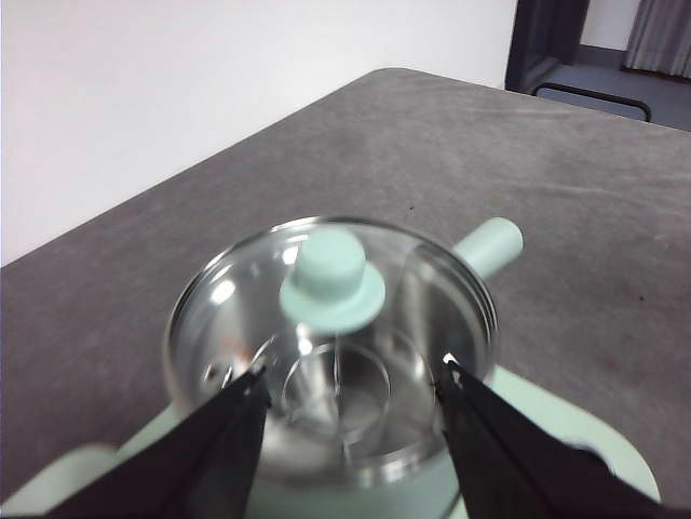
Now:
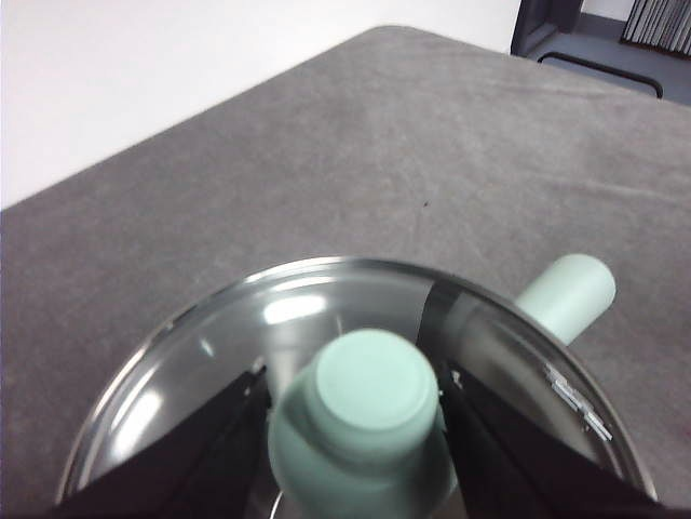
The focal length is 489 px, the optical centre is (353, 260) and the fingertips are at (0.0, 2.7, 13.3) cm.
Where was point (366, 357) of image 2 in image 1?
[331, 246]
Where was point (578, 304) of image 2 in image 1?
[494, 249]
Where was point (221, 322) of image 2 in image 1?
[261, 256]
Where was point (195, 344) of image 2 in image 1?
[247, 266]
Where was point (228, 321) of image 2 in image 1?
[265, 256]
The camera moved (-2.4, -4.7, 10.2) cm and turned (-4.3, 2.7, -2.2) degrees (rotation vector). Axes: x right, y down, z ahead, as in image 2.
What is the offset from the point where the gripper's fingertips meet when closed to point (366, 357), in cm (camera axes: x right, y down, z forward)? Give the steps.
Same point in image 1: (331, 246)
Lens distortion: small
Corrected for the turn = (331, 246) rotated by (4.3, -2.7, 2.2) degrees = (309, 208)
Disparity in y = 208 - 357 = -149 px
Pixels from centre = 208 - 260 = -52 px
Depth = (focal length × move down - pixels from centre × move ahead) / disparity = (489 × (-4.7) - (-52) × 10.2) / (-149) = (-2298.3 - (-530.4)) / (-149) = -1767.9 / (-149) = 11.9 cm
Right of the camera = (x - centre x) × depth / focal length = (366 - 353) × 11.9 / 489 = 0.3 cm
Down from the camera = (y - centre y) × depth / focal length = (357 - 260) × 11.9 / 489 = 2.4 cm
From the fingertips = (right, down, depth) - fingertips = (0.3, 2.4, 11.9) - (0.0, 2.7, 13.3) = (0.3, -0.3, -1.4) cm
Between the fingers? yes
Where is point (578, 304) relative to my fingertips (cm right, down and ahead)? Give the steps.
Same point in image 1: (494, 249)
Lens distortion: small
Corrected for the turn = (494, 249) rotated by (4.3, -2.7, 2.2) degrees = (471, 217)
Disparity in x = 471 - 578 = -107 px
Pixels from centre = 471 - 353 = 118 px
Depth = (focal length × move right - pixels from centre × move ahead) / disparity = (489 × (-2.4) - 118 × 10.2) / (-107) = (-1173.6 - 1203.6) / (-107) = -2377.2 / (-107) = 22.2 cm
Right of the camera = (x - centre x) × depth / focal length = (578 - 353) × 22.2 / 489 = 10.2 cm
Down from the camera = (y - centre y) × depth / focal length = (304 - 260) × 22.2 / 489 = 2.0 cm
From the fingertips = (right, down, depth) - fingertips = (10.2, 2.0, 22.2) - (0.0, 2.7, 13.3) = (10.2, -0.7, 8.9) cm
Between the fingers? no
